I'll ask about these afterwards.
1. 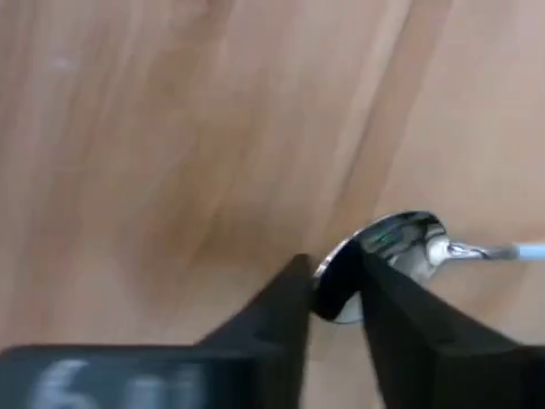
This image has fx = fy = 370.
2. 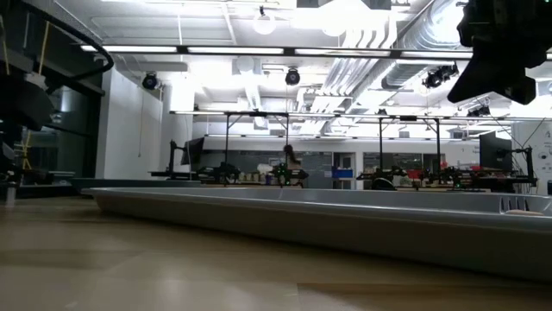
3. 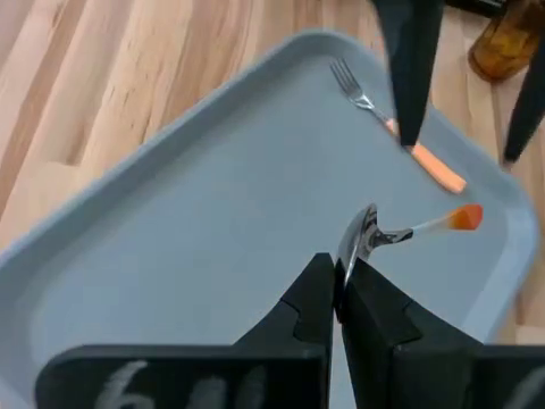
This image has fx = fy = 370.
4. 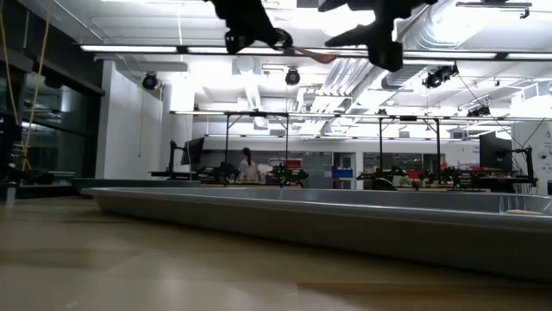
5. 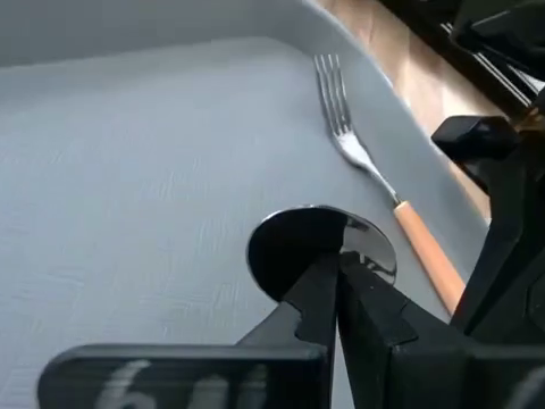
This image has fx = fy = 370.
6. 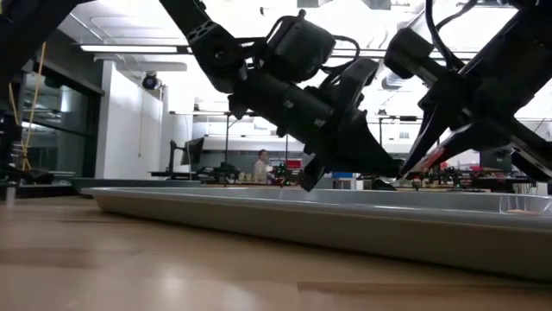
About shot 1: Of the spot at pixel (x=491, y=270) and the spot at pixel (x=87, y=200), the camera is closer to the spot at pixel (x=87, y=200).
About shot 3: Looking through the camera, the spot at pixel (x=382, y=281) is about 0.083 meters away.
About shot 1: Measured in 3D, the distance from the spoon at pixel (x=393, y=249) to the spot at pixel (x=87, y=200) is 0.084 meters.
